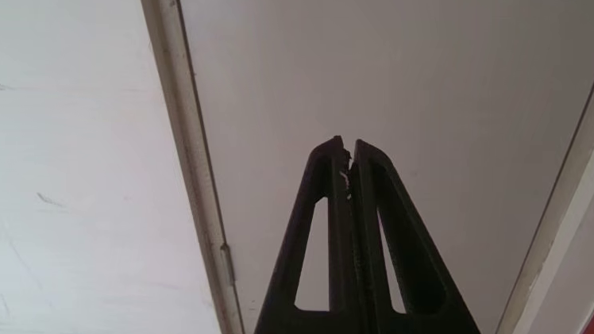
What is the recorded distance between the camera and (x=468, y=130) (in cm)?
68.1

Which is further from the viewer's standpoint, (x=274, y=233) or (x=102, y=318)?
(x=102, y=318)

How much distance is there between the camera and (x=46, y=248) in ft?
2.820

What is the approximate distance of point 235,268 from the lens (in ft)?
2.977

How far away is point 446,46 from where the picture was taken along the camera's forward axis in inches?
23.98

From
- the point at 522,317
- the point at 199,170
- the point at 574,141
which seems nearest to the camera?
the point at 574,141

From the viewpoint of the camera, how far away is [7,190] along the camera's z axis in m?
0.778

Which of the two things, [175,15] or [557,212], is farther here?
[557,212]

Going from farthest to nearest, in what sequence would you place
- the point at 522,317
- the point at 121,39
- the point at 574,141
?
the point at 522,317 → the point at 574,141 → the point at 121,39

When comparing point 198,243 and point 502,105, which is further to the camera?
point 198,243

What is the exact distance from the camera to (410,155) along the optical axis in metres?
0.715

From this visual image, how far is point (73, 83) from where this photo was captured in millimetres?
646

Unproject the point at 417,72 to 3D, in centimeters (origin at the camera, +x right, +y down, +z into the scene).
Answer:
(14.8, -11.6, 63.3)

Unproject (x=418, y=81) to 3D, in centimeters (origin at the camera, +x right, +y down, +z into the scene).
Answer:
(15.1, -10.7, 64.1)

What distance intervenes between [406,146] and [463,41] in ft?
0.535

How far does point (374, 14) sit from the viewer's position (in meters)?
0.593

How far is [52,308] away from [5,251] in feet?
0.531

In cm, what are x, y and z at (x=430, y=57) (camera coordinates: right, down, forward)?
(16.0, -13.2, 62.0)

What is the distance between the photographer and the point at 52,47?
616mm

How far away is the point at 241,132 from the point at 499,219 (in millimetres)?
411

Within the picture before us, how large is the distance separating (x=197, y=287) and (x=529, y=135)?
1.928 feet

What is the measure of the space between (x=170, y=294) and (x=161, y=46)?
479mm

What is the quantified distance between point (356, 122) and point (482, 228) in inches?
11.01
